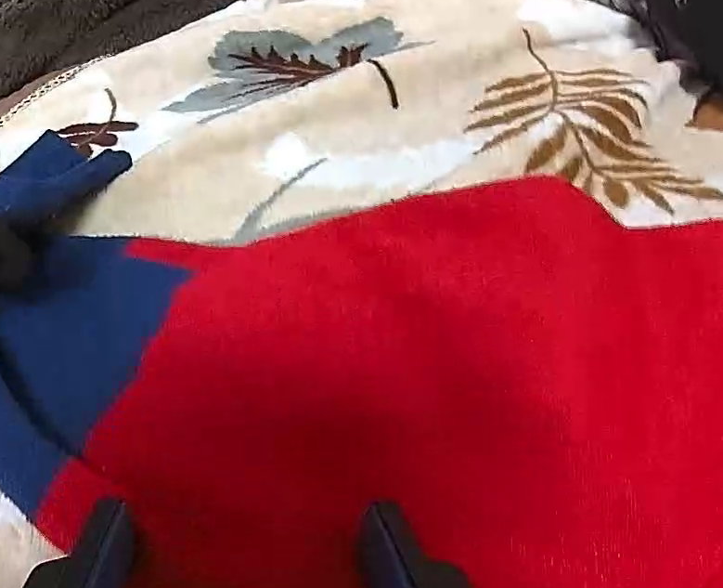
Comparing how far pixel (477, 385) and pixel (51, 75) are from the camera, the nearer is pixel (477, 385).
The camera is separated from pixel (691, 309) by 151 millimetres.
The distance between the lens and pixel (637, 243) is 169 millimetres.
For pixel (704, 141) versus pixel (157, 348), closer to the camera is pixel (157, 348).
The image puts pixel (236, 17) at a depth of 371 millimetres.
